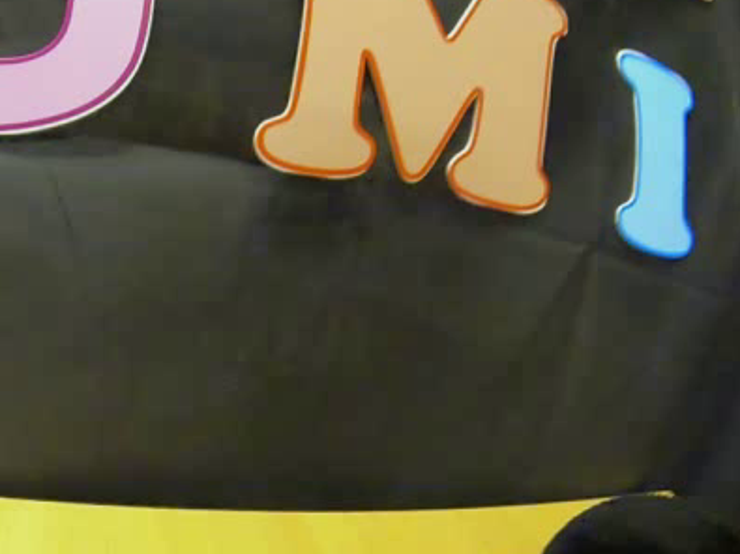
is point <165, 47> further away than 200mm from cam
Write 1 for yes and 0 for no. 1
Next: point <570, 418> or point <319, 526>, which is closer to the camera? point <319, 526>
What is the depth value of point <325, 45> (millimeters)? 465
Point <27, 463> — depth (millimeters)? 390
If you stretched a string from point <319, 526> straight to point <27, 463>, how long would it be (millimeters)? 263
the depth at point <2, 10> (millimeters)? 357
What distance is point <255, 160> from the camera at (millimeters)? 457
